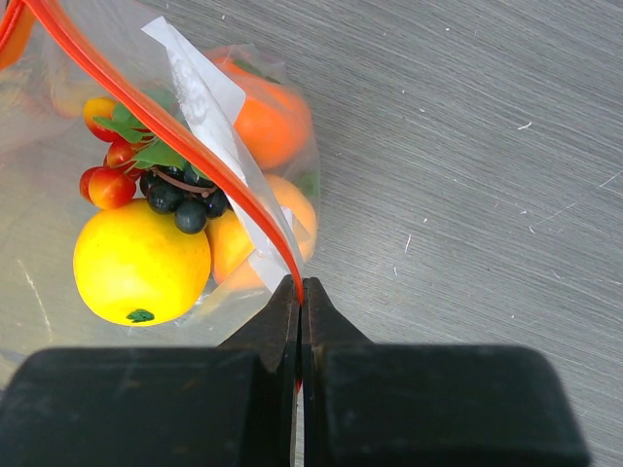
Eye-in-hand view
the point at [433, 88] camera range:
31 centimetres
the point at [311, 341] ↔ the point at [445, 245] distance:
28 centimetres
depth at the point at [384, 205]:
33 centimetres
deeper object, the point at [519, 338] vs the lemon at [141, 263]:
the point at [519, 338]
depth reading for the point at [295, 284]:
13 centimetres
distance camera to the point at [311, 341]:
8 centimetres
